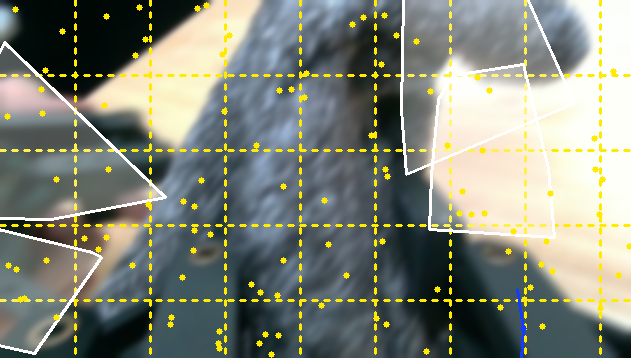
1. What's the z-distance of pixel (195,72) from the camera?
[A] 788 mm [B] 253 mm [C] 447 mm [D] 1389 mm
C
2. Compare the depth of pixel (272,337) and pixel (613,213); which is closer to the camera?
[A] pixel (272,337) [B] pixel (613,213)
A
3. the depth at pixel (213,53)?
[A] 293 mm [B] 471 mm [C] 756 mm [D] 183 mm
B
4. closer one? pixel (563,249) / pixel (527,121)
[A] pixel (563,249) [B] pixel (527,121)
A
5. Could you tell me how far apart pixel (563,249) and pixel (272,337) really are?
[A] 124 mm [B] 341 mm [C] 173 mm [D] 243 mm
C
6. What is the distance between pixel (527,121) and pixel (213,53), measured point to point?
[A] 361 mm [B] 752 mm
A
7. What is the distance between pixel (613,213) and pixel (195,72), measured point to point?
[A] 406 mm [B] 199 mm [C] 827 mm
A
